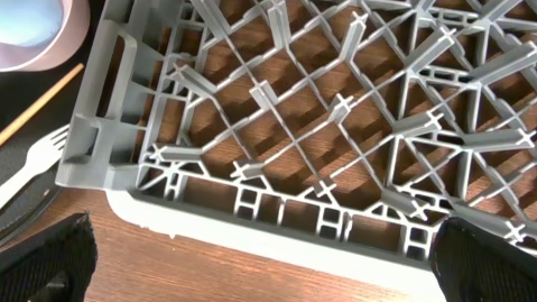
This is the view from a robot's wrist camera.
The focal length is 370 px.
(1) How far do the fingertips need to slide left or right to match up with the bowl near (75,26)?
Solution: Just about 0.175 m left.
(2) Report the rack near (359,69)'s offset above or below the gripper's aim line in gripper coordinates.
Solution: It's 0.035 m down in the gripper's frame.
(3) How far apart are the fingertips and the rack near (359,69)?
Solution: Estimated at 0.246 m.
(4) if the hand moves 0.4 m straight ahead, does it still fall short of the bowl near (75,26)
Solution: no
